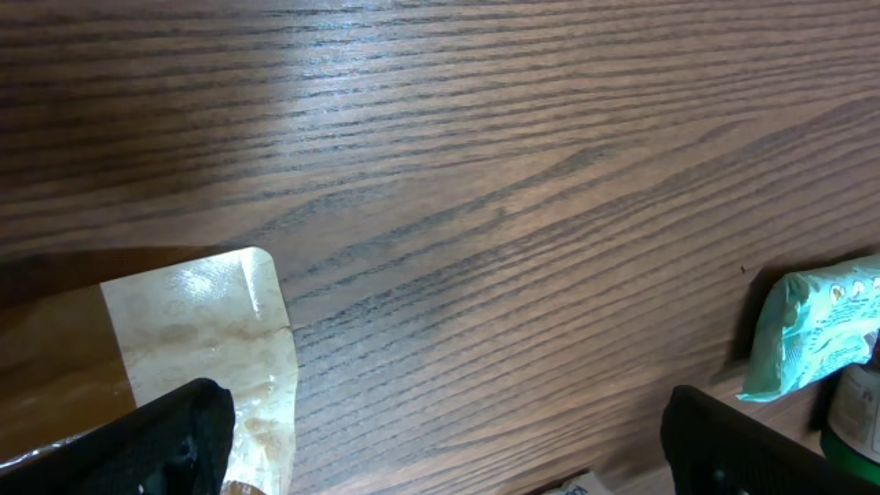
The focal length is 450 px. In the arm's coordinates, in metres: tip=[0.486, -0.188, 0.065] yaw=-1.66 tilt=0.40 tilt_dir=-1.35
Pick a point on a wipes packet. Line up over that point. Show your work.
Wipes packet: pixel (820, 314)
Going straight down, the gripper lands at: (364, 283)
Gap right in the image ≈ 0.228 m
Gap up in the image ≈ -0.042 m
Image right, in the arm's axes = (cos(yaw), sin(yaw)) = (cos(-1.66), sin(-1.66)) = (-0.089, -0.996)
Image up, in the arm's axes = (-sin(yaw), cos(yaw)) = (0.996, -0.089)
Move = gap right × image right + gap up × image up = 0.228 × (-0.089, -0.996) + (-0.042) × (0.996, -0.089) = (-0.062, -0.223) m
New position = tip + move = (0.486, -0.188) + (-0.062, -0.223) = (0.424, -0.411) m
Distance to move = √((-0.062)² + (-0.223)²) = 0.231 m
Lined up before the move (within 0.02 m)? 0.231 ≥ 0.02, so no
